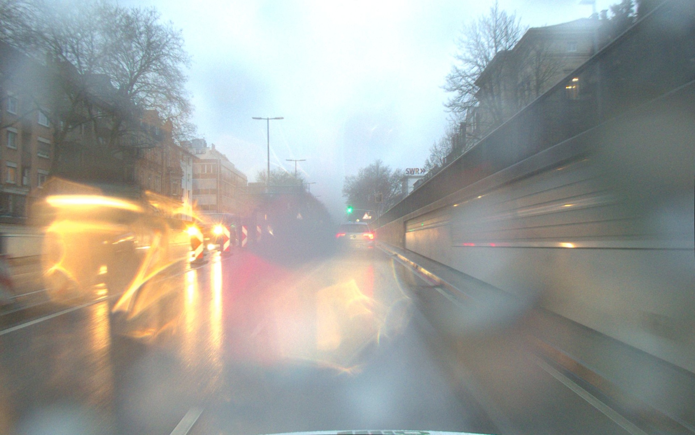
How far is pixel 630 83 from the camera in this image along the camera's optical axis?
22.0ft

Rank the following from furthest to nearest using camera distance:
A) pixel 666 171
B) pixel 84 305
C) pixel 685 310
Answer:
pixel 84 305, pixel 666 171, pixel 685 310

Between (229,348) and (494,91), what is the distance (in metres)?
26.8

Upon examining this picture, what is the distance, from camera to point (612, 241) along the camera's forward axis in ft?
21.7

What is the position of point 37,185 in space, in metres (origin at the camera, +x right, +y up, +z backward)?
(-5.05, 0.43, -9.34)

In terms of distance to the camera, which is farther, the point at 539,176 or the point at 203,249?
the point at 203,249

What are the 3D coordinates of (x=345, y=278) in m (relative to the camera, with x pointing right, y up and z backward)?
(-0.31, -2.38, -22.65)

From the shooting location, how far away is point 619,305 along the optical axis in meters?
6.42

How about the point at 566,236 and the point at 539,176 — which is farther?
the point at 539,176

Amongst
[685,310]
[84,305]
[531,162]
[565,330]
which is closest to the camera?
[685,310]

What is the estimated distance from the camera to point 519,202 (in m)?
10.3

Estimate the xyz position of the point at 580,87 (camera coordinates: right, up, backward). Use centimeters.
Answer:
(317, 167, -813)

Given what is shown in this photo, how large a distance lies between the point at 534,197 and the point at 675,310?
421cm

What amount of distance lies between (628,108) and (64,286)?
9.03 metres

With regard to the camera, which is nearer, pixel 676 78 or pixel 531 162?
pixel 676 78

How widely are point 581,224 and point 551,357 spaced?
1782 millimetres

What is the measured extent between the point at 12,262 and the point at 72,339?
6.74ft

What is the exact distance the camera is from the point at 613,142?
624cm

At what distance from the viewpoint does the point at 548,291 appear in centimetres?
863

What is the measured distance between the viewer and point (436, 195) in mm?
20765

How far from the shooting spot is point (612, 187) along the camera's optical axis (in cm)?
663

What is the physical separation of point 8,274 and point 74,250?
1.61 meters

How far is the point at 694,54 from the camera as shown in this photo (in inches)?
217
